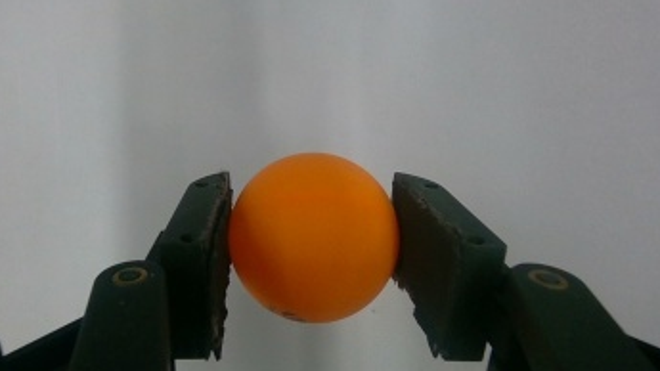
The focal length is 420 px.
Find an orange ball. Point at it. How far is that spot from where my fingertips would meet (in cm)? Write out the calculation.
Where the fingertips would meet: pixel (311, 207), depth ≈ 11.4 cm
Orange ball: pixel (312, 232), depth ≈ 7.7 cm
Forward = object depth - fingertip depth = 7.7 - 11.4 = -3.7 cm
Right of the fingertips ≈ -0.3 cm
Down from the fingertips ≈ 0.2 cm
Total distance = √(forward² + right² + down²) = √((-3.7)² + (-0.3)² + 0.2²) = 3.7 cm
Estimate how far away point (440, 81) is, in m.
0.175
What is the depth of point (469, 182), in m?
0.173
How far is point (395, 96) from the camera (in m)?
0.179
